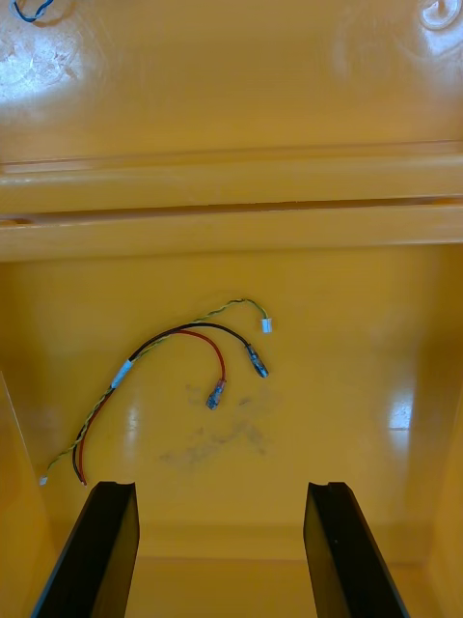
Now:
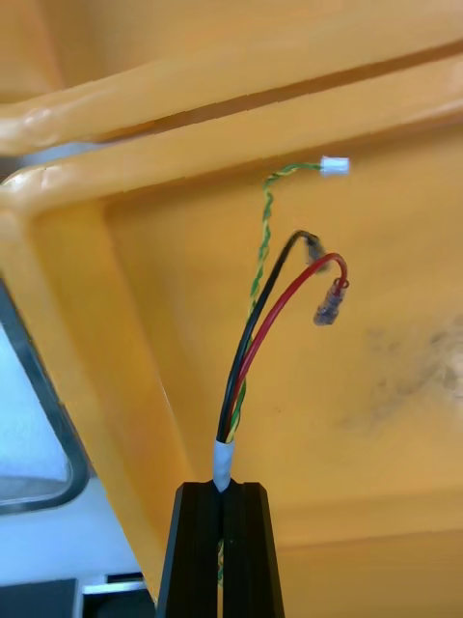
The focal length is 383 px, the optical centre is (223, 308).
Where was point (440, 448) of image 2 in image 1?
[248, 491]
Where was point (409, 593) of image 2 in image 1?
[203, 610]
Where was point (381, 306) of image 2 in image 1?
[199, 368]
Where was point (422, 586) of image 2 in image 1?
[216, 605]
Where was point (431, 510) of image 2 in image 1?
[241, 541]
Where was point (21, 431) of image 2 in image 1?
out of view
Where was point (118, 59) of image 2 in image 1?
out of view
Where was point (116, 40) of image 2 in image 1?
out of view
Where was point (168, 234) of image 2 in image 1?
[20, 278]
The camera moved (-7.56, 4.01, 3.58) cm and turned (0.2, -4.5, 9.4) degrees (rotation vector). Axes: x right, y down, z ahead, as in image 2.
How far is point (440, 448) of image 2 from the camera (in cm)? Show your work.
In image 1: (248, 491)
Lens distortion: small
With the camera's turn undone = (248, 491) rotated by (-0.2, 4.5, -9.4) degrees = (309, 486)
Disparity in x = 309 - 440 = -131 px
Pixels from centre = 309 - 223 = 86 px
Depth = (focal length * move right - pixels from centre * move ahead) / disparity = (383 * (-7.56) - 86 * 3.58) / (-131) = (-2895.48 - 307.88) / (-131) = -3203.36 / (-131) = 24.5 cm
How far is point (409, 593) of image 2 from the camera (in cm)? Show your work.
In image 1: (203, 610)
Lens distortion: small
With the camera's turn undone = (203, 610) rotated by (-0.2, 4.5, -9.4) degrees = (283, 610)
Disparity in x = 283 - 409 = -126 px
Pixels from centre = 283 - 223 = 60 px
Depth = (focal length * move right - pixels from centre * move ahead) / disparity = (383 * (-7.56) - 60 * 3.58) / (-126) = (-2895.48 - 214.8) / (-126) = -3110.28 / (-126) = 24.7 cm
